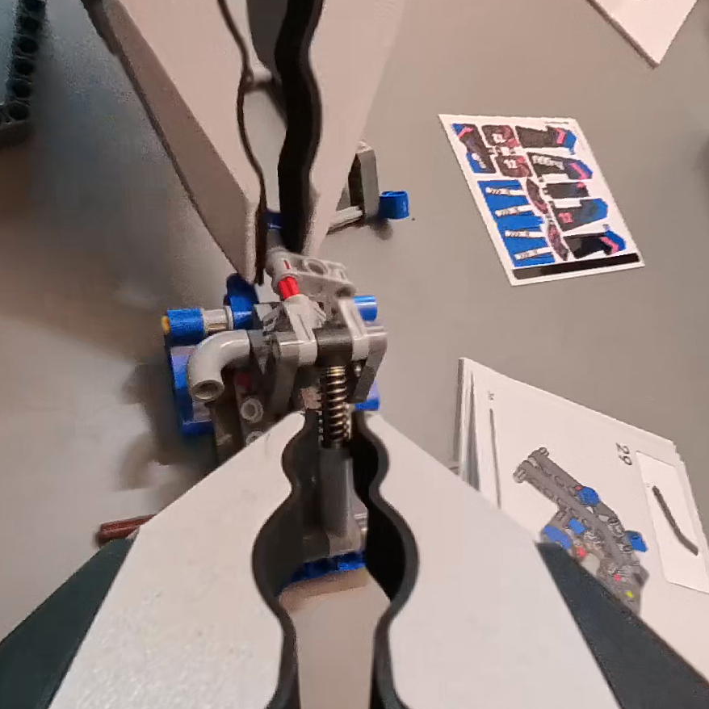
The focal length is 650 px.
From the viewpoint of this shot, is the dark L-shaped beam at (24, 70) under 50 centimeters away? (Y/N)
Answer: Y
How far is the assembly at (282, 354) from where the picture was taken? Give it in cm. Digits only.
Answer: 14.1
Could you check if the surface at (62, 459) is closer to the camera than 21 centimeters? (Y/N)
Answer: Y
